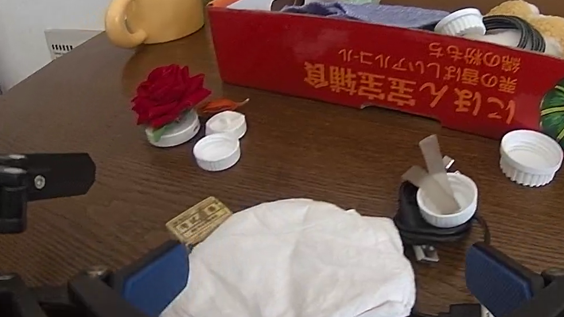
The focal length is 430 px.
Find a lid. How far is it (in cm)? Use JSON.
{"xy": [176, 130], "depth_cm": 28.5}
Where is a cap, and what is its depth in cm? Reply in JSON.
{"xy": [460, 22], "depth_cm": 31.0}
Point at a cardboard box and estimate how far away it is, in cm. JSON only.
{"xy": [428, 81], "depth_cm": 27.7}
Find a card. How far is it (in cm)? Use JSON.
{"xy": [199, 219], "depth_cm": 21.3}
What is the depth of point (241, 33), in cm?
32.2
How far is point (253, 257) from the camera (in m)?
0.190
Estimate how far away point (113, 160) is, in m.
0.279
